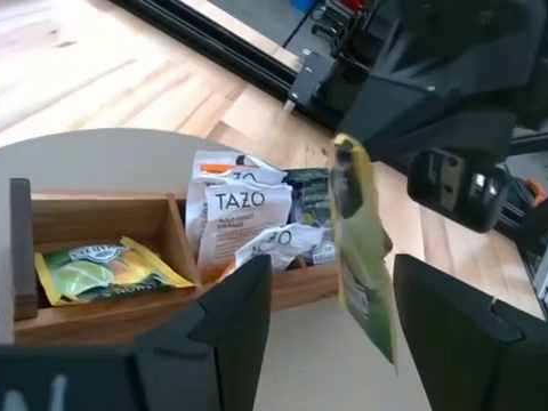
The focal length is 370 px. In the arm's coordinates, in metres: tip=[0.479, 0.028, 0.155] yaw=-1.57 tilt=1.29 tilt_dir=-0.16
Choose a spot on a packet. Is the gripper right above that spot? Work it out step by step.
Packet: at (363, 257)
Where the gripper would land: below the image
Offset right in the image ≈ 0.008 m
Offset up in the image ≈ 0.007 m
Image right, in the arm's axes = (cos(yaw), sin(yaw)) = (cos(-1.57), sin(-1.57)) = (0.001, -1.000)
Image up, in the arm's axes = (-sin(yaw), cos(yaw)) = (1.000, 0.001)
Move = offset right · image right + offset up · image up = 0.008 · (0.001, -1.000) + 0.007 · (1.000, 0.001) = (0.007, -0.008) m
Goal = tip + move = (0.479, 0.028) + (0.007, -0.008) = (0.486, 0.020) m
Distance to move = √(0.007² + (-0.008)²) = 0.011 m
Lined up (within 0.02 m)? 0.011 < 0.02, so yes
